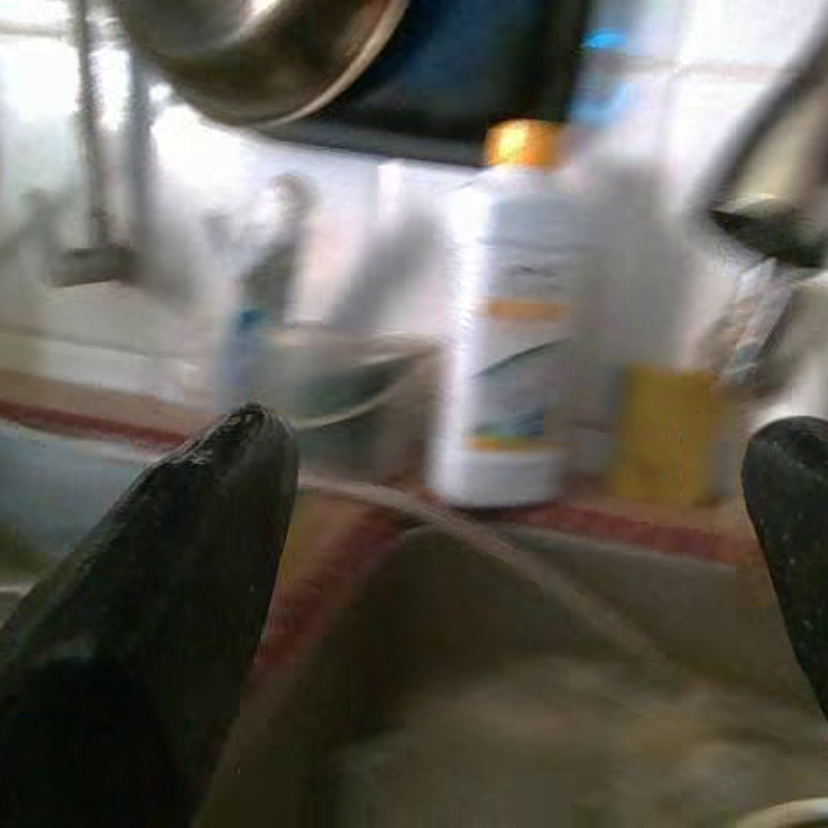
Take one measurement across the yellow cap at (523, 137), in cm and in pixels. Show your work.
Physical span ≈ 2.4 cm
Opposite edges: (523, 121), (523, 164)
Span in pixels = 164 - 121 = 43 px
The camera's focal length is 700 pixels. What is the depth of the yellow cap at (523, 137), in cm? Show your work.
Depth = focal length × physical span / span in pixels = 700 × 2.4 / 43 = 39.1 cm
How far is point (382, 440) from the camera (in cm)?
41.8
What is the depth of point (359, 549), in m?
0.377
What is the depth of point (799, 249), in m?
0.235
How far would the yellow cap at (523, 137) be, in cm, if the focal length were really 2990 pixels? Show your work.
Depth = focal length × physical span / span in pixels = 2990 × 2.4 / 43 = 166.9 cm
